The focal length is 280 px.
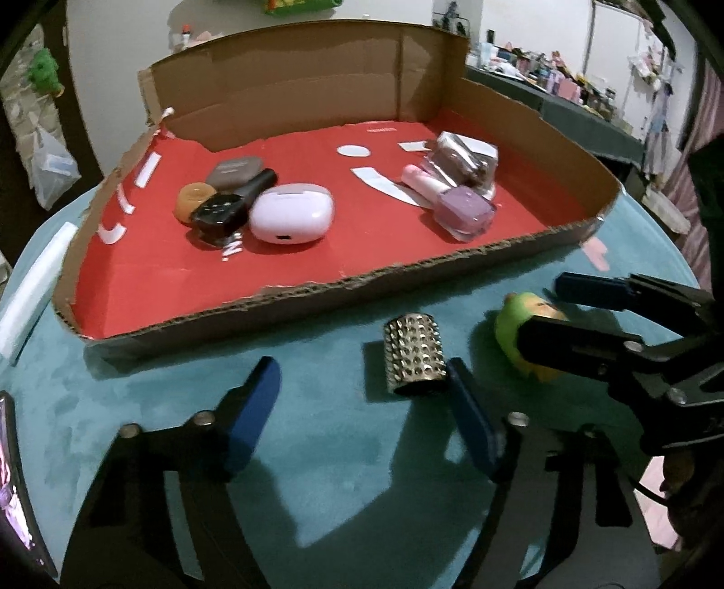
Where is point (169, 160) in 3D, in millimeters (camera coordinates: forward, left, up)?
(206, 187, 126)

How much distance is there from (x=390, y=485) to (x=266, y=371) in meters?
0.069

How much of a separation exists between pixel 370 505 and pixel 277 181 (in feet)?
0.724

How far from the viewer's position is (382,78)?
0.265 metres

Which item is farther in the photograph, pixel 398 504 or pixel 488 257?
pixel 488 257

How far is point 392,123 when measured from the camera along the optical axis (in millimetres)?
311

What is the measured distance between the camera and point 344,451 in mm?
102

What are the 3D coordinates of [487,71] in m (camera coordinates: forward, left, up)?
(0.900, -0.596, 1.013)

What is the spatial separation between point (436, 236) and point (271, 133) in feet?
0.777

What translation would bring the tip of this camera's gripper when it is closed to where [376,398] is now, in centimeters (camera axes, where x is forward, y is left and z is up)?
(-1.3, -0.8, -1.3)

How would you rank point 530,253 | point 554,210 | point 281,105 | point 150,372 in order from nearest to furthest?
point 150,372, point 530,253, point 554,210, point 281,105

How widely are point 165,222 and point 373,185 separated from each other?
0.165 metres

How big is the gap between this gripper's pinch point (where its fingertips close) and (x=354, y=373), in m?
0.007

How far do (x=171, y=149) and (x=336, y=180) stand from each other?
7.32 inches

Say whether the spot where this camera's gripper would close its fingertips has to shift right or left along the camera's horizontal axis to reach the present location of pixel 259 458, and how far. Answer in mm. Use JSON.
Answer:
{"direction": "left", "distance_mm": 42}

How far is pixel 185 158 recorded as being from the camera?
223mm

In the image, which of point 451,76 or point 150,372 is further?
point 451,76

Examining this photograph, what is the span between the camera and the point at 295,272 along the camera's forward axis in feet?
0.513

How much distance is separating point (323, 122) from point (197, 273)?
0.242m

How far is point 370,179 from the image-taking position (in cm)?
21.8

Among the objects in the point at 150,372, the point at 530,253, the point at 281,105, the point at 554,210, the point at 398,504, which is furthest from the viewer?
the point at 281,105

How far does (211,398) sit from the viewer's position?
0.112 metres

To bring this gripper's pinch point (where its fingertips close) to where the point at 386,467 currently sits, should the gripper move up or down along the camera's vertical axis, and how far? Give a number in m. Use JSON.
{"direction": "down", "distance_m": 0.038}

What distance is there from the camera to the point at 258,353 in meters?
0.128

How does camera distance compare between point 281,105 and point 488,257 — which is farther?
point 281,105

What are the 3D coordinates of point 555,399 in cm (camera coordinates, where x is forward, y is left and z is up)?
(11.2, -10.3, -5.8)

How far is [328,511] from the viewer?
85 millimetres
